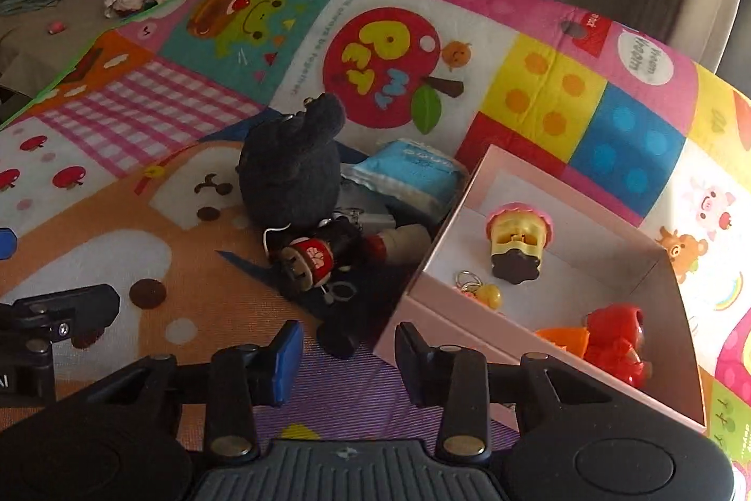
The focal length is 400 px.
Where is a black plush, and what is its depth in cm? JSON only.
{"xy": [290, 173], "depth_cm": 21.8}
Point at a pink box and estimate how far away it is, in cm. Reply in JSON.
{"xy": [599, 262], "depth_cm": 30.5}
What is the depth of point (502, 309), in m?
0.263
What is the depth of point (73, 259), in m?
0.207
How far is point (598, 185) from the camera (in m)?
0.320
